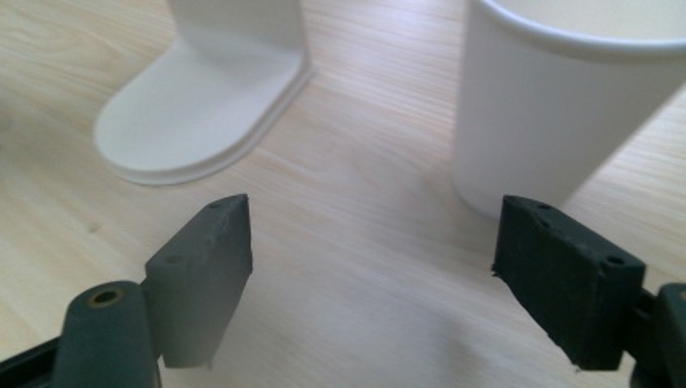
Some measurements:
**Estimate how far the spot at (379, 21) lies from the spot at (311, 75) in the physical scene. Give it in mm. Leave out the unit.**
86

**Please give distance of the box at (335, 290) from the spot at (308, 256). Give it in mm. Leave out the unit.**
Box not found

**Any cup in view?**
Yes

